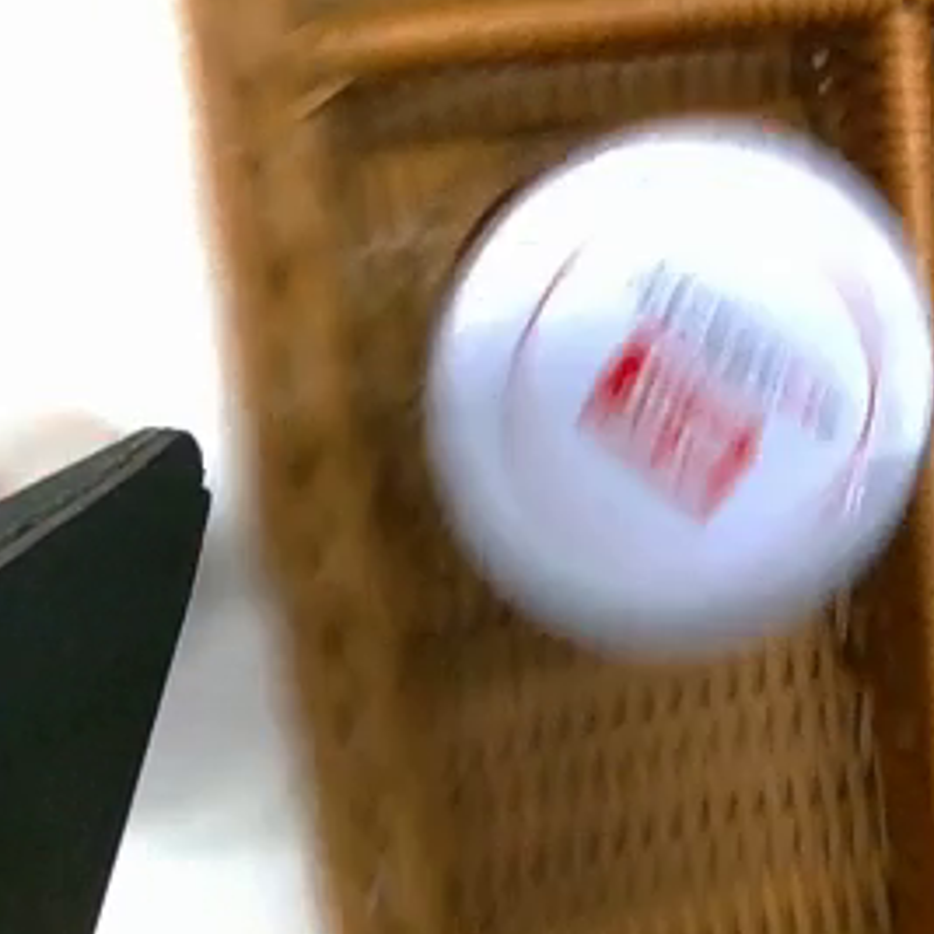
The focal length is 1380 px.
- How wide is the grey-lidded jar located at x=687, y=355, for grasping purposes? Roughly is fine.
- 6 centimeters.
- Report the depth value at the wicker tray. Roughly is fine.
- 28 centimeters.
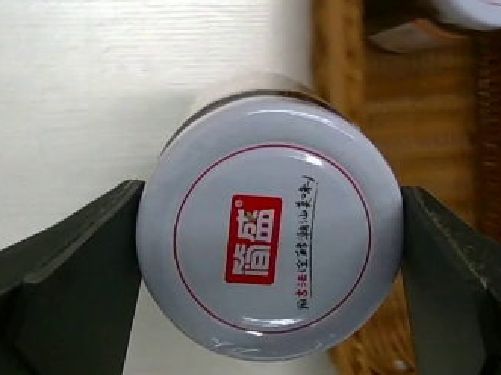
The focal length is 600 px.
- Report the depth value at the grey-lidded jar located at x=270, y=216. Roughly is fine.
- 13 centimeters.
